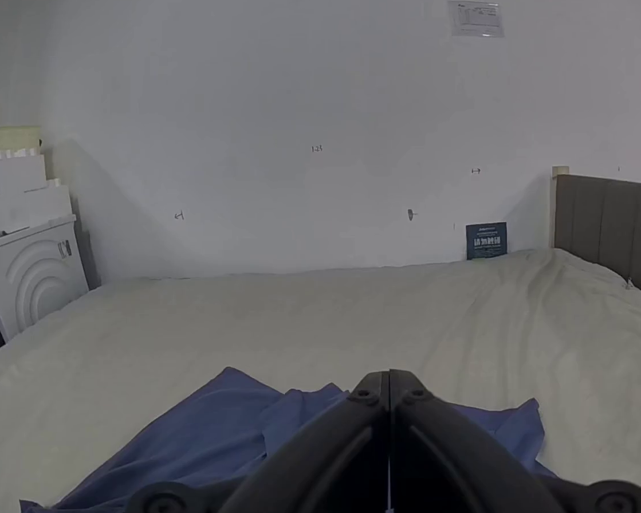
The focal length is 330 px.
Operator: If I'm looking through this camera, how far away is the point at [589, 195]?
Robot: ~774 millimetres
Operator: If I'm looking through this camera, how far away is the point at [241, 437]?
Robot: ~457 millimetres
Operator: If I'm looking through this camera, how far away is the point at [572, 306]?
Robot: ~597 millimetres
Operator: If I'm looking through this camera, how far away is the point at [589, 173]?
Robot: ~1031 millimetres
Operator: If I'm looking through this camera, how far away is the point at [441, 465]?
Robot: ~62 millimetres
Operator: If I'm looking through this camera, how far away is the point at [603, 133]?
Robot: ~968 millimetres
